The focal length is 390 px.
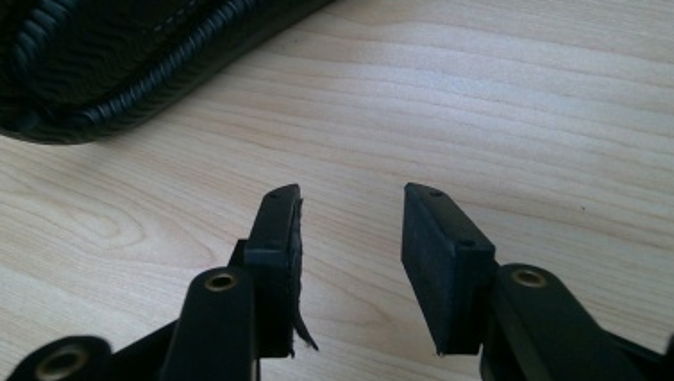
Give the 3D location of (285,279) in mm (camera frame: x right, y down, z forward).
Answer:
(-10, 17, 74)

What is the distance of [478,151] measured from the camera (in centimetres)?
16.3

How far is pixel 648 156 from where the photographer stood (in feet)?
0.507

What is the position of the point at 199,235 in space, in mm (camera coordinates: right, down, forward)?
(-62, 20, 174)

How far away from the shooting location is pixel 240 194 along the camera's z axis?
17.4 cm

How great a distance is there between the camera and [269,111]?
0.178 metres

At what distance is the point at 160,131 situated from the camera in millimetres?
184

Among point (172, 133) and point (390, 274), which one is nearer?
point (390, 274)

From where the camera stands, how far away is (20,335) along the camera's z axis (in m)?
0.178

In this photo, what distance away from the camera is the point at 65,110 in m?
0.153

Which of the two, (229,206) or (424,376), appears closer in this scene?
(424,376)

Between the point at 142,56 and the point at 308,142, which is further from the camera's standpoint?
the point at 308,142

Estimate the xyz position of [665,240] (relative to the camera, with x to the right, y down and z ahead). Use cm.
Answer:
(12.3, 1.9, 15.0)

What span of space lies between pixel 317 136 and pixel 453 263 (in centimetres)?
11.1

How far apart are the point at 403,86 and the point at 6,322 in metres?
0.218

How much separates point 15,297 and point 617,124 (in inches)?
11.00

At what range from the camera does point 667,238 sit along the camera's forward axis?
0.150 metres

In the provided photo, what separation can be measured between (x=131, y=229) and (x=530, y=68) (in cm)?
19.1

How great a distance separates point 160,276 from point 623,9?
229 mm

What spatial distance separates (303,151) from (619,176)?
12.7cm

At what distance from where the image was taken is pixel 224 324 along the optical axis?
0.194 ft
